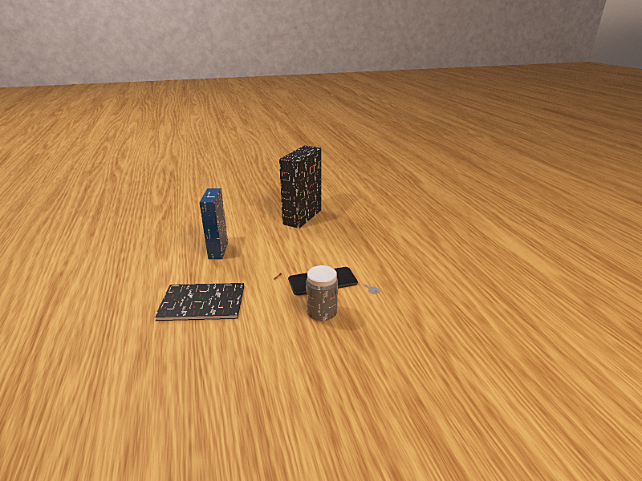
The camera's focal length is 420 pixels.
Please verify whether the lens is less than 840 millimeters from the box near (x=301, y=185). Yes or no?

no

Please verify whether the lens is less than 490 millimeters from the jar near (x=322, y=293). Yes or no?

no

Please verify whether the lens is less than 400 millimeters from the book near (x=201, y=301). Yes or no?

no

Please verify whether the lens is less than 900 millimeters from the spot at (x=160, y=140). Yes or no?

no

